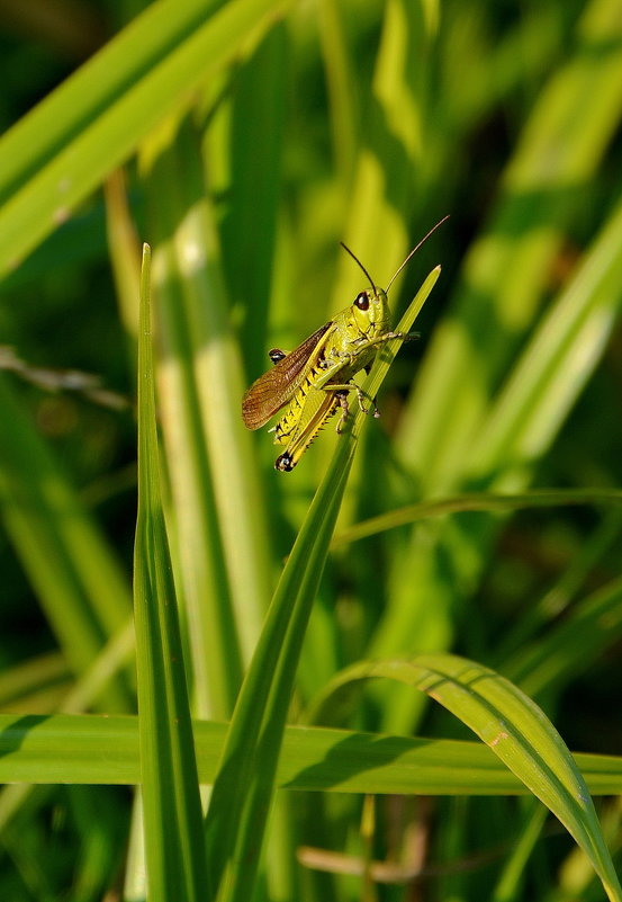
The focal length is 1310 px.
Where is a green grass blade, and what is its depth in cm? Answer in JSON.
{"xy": [161, 666], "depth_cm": 17.7}
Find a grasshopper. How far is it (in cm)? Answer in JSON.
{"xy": [323, 372], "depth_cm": 23.1}
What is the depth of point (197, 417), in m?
0.243
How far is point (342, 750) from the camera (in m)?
0.195
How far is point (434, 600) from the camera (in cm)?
27.0
